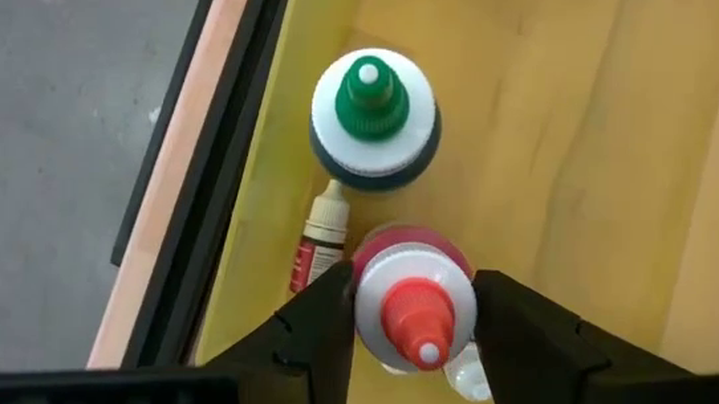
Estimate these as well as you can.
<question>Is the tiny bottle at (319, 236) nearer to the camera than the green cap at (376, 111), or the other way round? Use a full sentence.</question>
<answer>The nearer to the camera, of the green cap at (376, 111) and the tiny bottle at (319, 236), is the green cap.</answer>
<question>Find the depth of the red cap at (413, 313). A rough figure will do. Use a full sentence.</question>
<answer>In camera coordinates, the red cap at (413, 313) has a depth of 8 cm.</answer>
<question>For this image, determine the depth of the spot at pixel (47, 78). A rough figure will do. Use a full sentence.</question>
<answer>The z-distance from the camera to the spot at pixel (47, 78) is 109 cm.</answer>
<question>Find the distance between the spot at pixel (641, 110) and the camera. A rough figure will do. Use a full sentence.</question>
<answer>The estimated depth of the spot at pixel (641, 110) from the camera is 18 cm.</answer>
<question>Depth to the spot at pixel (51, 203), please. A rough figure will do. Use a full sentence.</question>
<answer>Measured from the camera, the spot at pixel (51, 203) is 109 cm away.</answer>
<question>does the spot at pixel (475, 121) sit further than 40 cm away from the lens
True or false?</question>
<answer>False.</answer>
